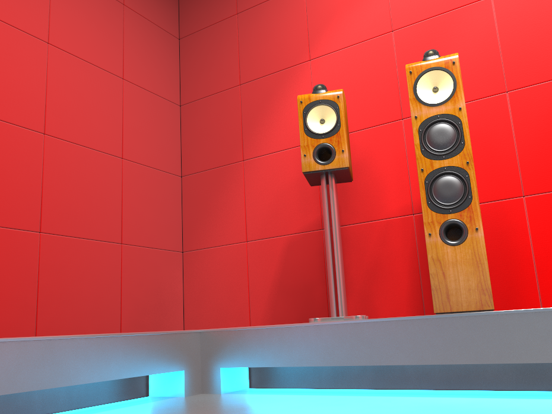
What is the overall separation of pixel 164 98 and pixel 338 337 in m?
2.21

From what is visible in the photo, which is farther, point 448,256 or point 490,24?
point 490,24

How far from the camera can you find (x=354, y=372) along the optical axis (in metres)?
1.99

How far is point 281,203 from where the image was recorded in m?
3.00

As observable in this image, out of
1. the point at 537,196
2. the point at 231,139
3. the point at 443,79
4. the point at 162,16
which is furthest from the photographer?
the point at 162,16

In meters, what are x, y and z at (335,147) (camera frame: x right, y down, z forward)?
(0.25, -0.26, 2.27)

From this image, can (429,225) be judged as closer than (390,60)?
Yes

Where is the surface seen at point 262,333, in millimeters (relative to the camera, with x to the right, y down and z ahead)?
(-53, 482, 2003)

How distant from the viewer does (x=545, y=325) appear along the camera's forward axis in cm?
150

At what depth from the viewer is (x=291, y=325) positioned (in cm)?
194

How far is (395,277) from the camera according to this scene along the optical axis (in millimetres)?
2572

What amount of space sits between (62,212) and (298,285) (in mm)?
1277

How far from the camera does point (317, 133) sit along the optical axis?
2291 mm

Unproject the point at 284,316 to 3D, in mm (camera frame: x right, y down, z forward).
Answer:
(44, 599, 2870)

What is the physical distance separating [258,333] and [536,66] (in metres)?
1.72

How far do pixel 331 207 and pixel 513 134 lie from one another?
0.92m

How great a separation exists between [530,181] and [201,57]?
7.26 feet

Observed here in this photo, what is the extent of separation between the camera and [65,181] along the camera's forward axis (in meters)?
2.69

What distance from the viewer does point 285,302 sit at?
288cm

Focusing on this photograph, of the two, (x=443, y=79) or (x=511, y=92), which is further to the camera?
(x=511, y=92)

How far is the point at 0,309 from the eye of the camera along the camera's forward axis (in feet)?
7.51

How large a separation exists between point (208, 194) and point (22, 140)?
114cm

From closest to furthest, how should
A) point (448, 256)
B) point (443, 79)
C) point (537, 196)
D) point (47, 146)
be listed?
point (448, 256)
point (443, 79)
point (537, 196)
point (47, 146)
